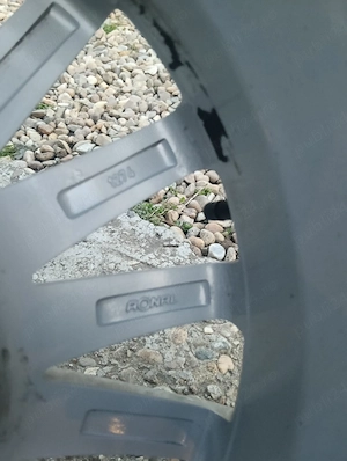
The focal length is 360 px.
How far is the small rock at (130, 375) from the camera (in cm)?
43.7
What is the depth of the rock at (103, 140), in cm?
65.5
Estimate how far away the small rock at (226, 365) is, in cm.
45.6
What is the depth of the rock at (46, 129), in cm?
72.3
